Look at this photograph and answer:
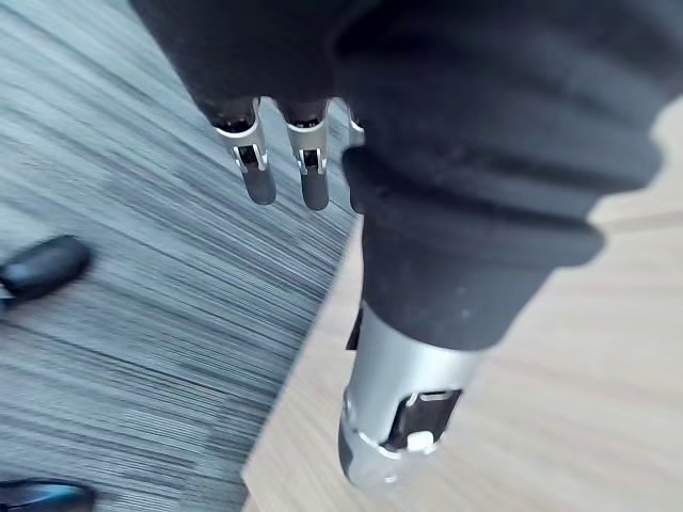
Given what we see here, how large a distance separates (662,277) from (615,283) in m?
0.033

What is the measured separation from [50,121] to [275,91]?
623 millimetres

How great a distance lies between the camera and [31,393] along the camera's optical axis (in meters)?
0.450

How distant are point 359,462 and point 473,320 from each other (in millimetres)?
51

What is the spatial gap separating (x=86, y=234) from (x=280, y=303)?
1.092ft

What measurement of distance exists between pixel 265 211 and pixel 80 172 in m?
0.291

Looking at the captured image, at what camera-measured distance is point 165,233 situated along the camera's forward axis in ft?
1.814

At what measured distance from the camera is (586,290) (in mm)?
314

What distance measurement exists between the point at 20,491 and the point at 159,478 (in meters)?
0.179

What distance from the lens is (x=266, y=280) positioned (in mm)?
645

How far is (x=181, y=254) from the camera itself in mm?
565

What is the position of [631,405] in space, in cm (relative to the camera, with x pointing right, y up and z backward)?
(21.9, -11.1, -25.1)

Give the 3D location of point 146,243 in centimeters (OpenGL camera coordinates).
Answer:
(-34.1, 3.4, -53.7)

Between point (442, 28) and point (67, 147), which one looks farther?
point (67, 147)

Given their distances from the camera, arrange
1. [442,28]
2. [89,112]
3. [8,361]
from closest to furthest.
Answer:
1. [442,28]
2. [8,361]
3. [89,112]

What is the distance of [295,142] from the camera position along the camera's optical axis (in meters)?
0.158

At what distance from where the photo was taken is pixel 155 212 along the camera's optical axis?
54.6 centimetres

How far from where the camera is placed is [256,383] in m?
0.624

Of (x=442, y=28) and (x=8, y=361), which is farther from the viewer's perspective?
(x=8, y=361)

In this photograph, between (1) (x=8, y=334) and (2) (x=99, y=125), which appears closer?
(1) (x=8, y=334)

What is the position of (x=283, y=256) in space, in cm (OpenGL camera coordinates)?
(-14.1, 1.7, -66.6)

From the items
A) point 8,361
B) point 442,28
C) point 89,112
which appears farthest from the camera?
point 89,112

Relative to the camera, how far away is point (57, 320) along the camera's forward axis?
47.2cm
